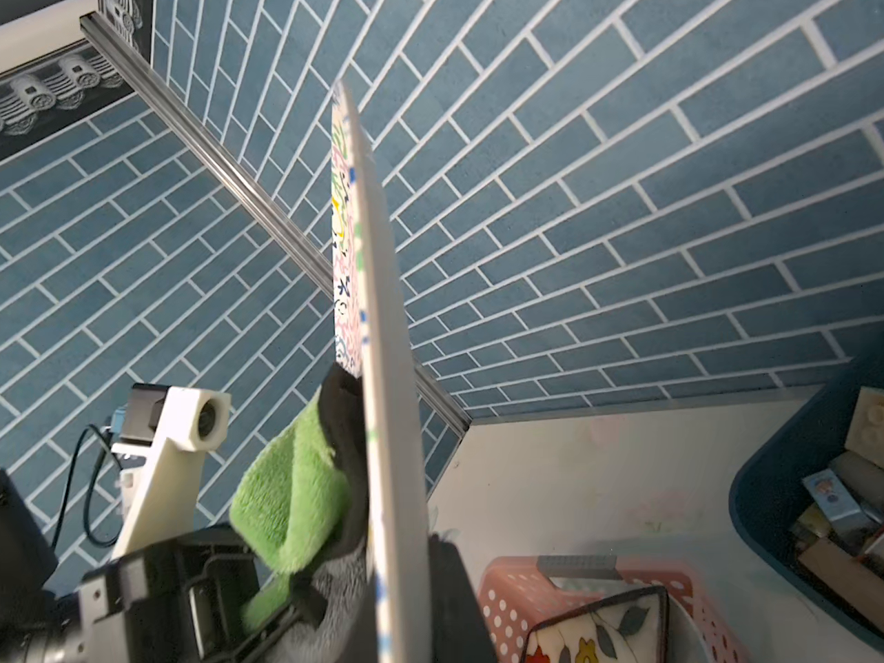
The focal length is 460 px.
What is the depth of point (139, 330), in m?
0.703
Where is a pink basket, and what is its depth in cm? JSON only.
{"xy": [519, 597], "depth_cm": 46.1}
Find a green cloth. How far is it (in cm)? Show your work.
Pixel: (289, 502)
Edge pixels: (240, 483), (326, 542)
Apparent size = sqrt((326 - 240)^2 + (542 - 483)^2) = 104 px
True size: about 4.7 cm
Distance from the camera = focal length * true size / apparent size = 460 * 4.7 / 104 = 20.8 cm
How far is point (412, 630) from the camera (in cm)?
6.3
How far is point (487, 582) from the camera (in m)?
0.469
